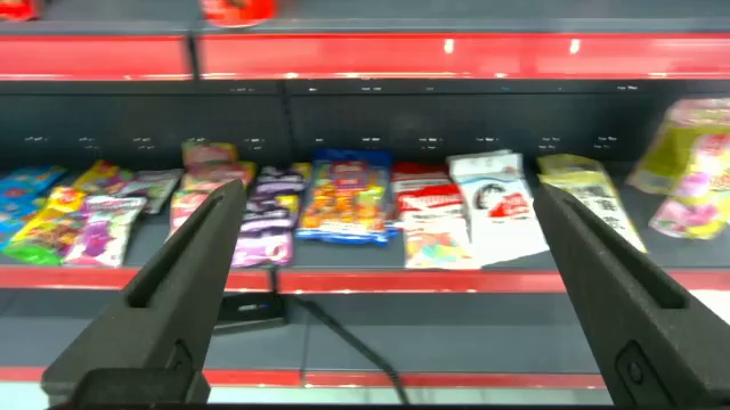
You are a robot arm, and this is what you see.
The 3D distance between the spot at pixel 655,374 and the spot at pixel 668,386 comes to 0.3 cm.
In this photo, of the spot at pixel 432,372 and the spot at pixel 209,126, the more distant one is the spot at pixel 432,372.
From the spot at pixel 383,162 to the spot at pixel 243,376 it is 63.0 cm.
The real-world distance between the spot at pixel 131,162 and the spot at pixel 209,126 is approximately 22.2 cm.
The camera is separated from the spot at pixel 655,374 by 7.3 cm.
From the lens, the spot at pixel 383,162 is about 77.7 cm away.
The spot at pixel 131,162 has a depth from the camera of 83.7 cm.
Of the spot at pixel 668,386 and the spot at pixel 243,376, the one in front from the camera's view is the spot at pixel 668,386.
